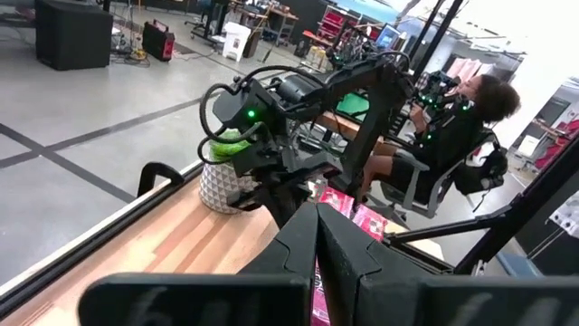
depth of the spot at pixel (x=429, y=163) Answer: About 6.2 ft.
Estimate depth: the spot at pixel (x=245, y=115). Answer: About 1.3 ft.
Would you say the spot at pixel (x=545, y=54) lies more than 22 ft from where the camera is? Answer yes or no. Answer: No.
Does the spot at pixel (x=198, y=304) sit beyond the 0.2 ft mark from the camera? Answer yes or no. Answer: No.
